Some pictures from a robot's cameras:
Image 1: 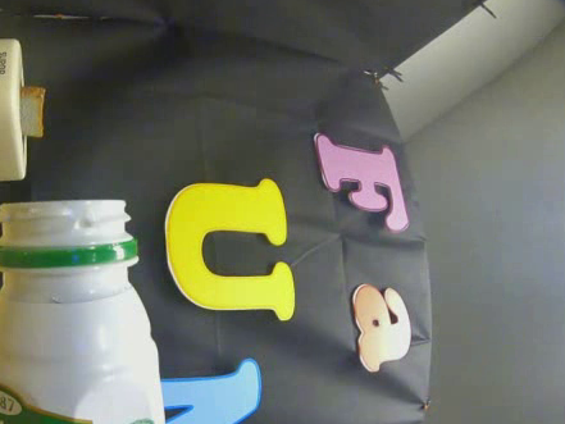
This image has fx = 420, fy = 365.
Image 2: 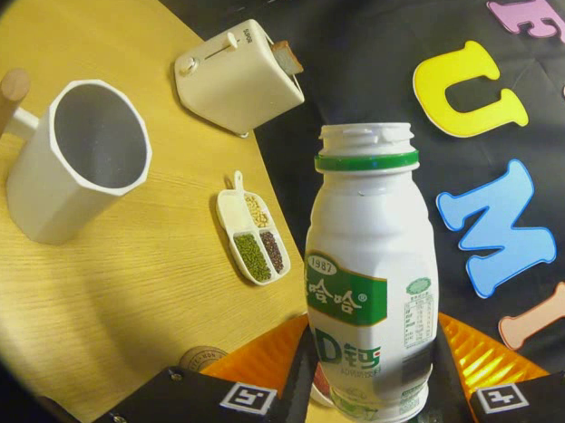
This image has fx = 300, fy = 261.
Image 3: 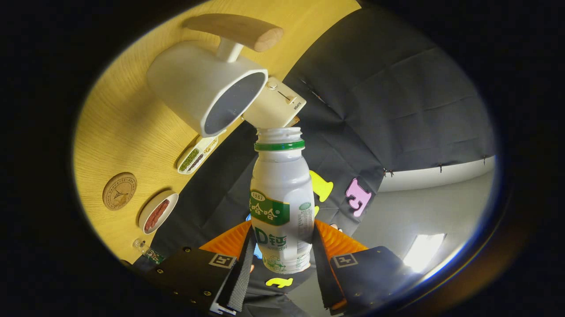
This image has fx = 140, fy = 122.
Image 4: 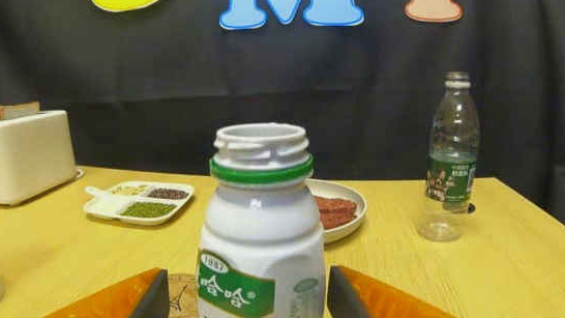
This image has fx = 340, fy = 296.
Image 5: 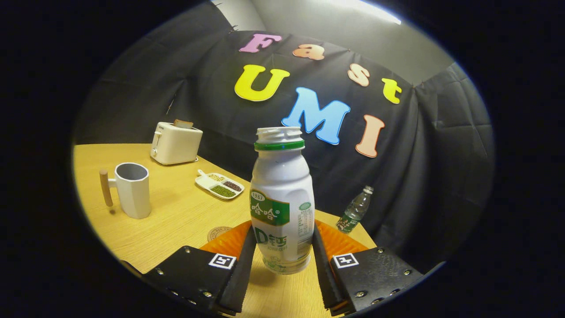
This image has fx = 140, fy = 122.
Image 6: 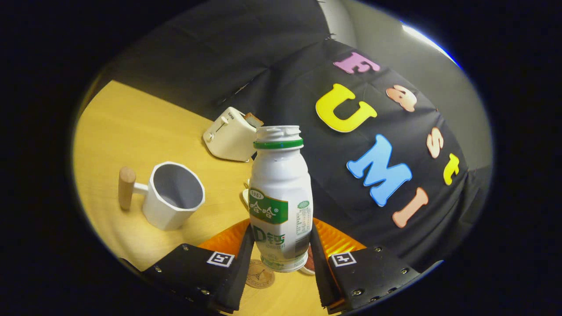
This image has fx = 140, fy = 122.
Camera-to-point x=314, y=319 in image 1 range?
I'd say 103.2 centimetres.
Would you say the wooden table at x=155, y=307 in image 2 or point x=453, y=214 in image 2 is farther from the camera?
Point x=453, y=214 in image 2 is more distant.
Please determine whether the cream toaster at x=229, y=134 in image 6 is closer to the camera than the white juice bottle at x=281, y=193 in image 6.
Nope.
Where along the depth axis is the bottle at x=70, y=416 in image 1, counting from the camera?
The depth is 7.6 centimetres.
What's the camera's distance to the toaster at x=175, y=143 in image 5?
Around 56.1 centimetres.
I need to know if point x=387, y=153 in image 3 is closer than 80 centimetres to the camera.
Nope.
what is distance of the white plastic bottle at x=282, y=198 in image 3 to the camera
That's 10.0 centimetres.
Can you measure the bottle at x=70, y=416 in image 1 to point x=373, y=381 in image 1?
About 113.6 centimetres, straight-line.
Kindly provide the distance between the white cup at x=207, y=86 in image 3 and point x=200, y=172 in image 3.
Roughly 76.0 centimetres.
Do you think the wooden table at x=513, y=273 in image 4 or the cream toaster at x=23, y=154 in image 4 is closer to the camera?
The wooden table is closest.
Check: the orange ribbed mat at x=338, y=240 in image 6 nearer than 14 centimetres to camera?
Yep.
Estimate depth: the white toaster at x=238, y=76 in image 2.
I'd say 55.6 centimetres.
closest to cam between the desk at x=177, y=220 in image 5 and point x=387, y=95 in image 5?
The desk at x=177, y=220 in image 5 is nearer.
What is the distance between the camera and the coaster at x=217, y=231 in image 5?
29.4 centimetres from the camera.
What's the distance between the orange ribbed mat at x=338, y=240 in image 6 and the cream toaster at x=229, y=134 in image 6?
Best guess: 49.2 centimetres.
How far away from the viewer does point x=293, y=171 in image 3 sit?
Depth: 10.3 centimetres.
